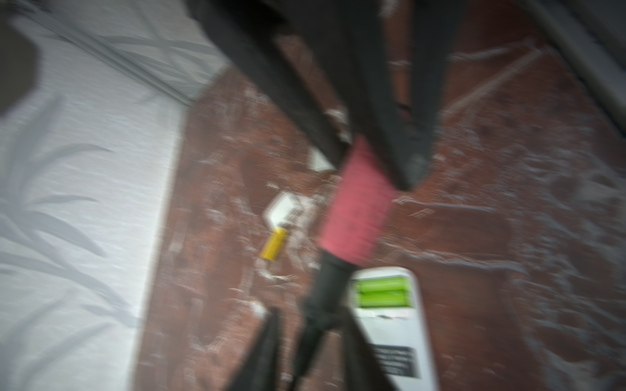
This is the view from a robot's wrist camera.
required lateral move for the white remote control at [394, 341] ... Right
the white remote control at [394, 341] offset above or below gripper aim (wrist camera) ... Down 7.9 centimeters
